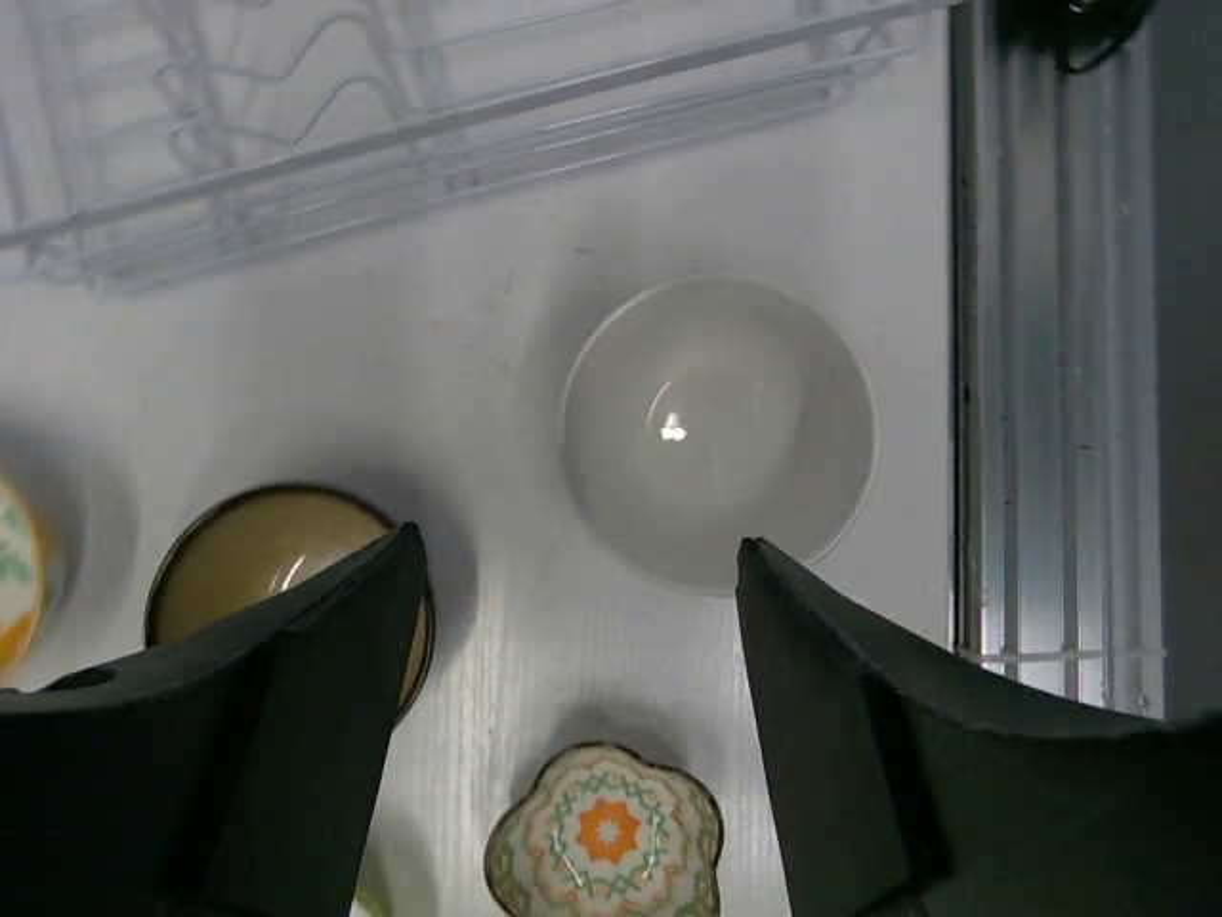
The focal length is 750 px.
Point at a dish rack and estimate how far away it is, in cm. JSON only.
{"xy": [184, 138], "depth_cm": 36.2}
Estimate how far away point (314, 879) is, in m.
0.098
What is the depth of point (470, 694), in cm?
34.5
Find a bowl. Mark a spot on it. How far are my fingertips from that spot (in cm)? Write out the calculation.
Where the fingertips would meet: pixel (578, 552), depth ≈ 14.9 cm
Bowl: pixel (718, 421), depth ≈ 35.8 cm
Forward = object depth - fingertip depth = 35.8 - 14.9 = 20.9 cm
Right of the fingertips ≈ 5.9 cm
Down from the fingertips ≈ -3.8 cm
Total distance = √(forward² + right² + down²) = √(20.9² + 5.9² + (-3.8)²) = 22.0 cm
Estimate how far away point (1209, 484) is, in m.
0.361
